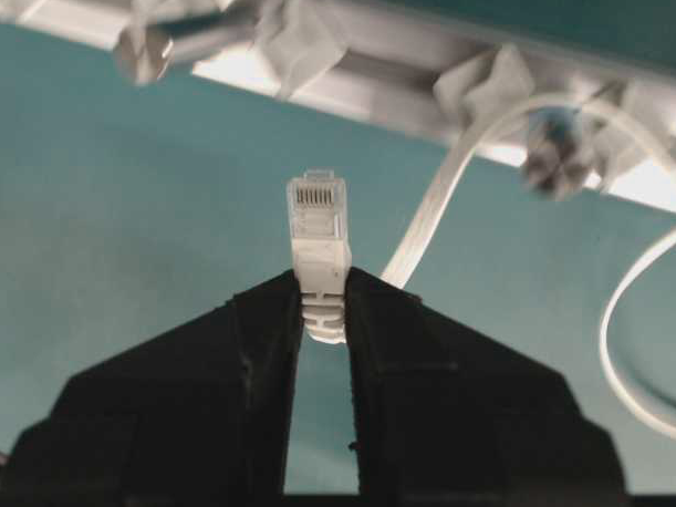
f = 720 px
(1) When you look at this photo, can you tell me which of the two, point 316,111 or point 207,395, is positioned farther away from the camera that took it?
Solution: point 316,111
(2) Looking at this photo, is point 305,107 farther from the camera than point 101,386?
Solution: yep
(3) distance point 207,395 and point 316,111
Give it in mm. Number only.
Solution: 157
